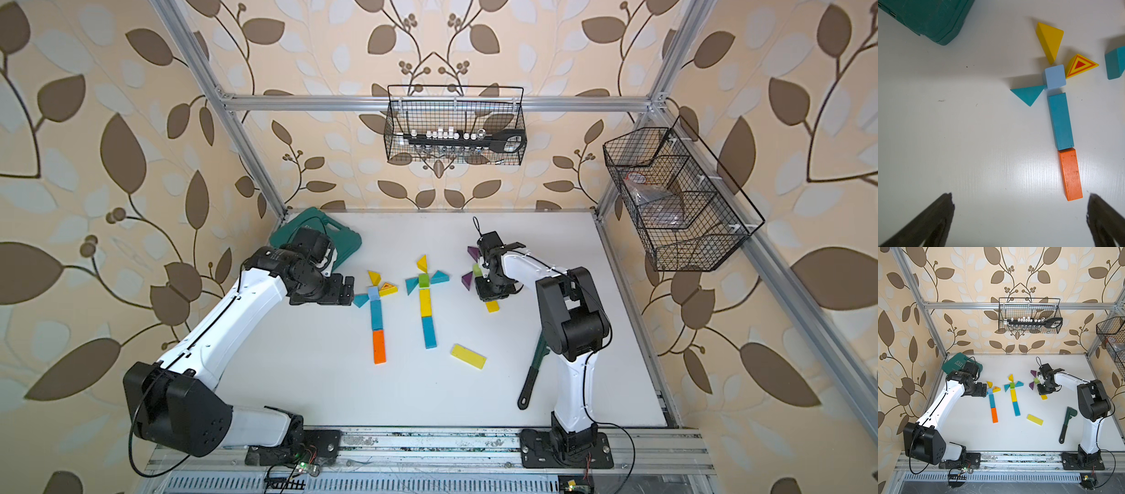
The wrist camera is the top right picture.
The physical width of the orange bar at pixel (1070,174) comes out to 0.031 m.
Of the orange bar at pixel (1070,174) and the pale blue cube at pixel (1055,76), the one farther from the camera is the orange bar.
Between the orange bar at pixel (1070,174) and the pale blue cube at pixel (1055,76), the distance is 0.162 m.
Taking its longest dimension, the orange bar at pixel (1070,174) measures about 0.092 m.
